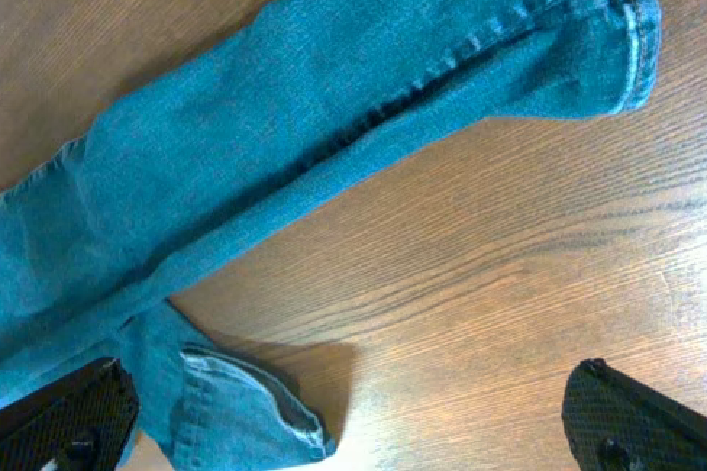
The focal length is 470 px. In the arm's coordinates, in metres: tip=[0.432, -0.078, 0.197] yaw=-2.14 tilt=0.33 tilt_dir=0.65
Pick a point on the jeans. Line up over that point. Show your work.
Jeans: at (444, 39)
Spot straight below the gripper: (454, 167)
Error right in the picture ≈ -0.010 m
Error up in the picture ≈ 0.072 m
Picture right, in the arm's axes = (cos(yaw), sin(yaw)) = (cos(-2.14), sin(-2.14)) = (-0.539, -0.842)
Picture up, in the arm's axes = (-sin(yaw), cos(yaw)) = (0.842, -0.539)
Move = error right × picture right + error up × picture up = -0.010 × (-0.539, -0.842) + 0.072 × (0.842, -0.539) = (0.066, -0.030) m
New position = tip + move = (0.432, -0.078) + (0.066, -0.030) = (0.498, -0.108) m
Length of the move = √(0.066² + (-0.030)²) = 0.072 m
Already lined up (within 0.02 m)? 0.072 ≥ 0.02, so no
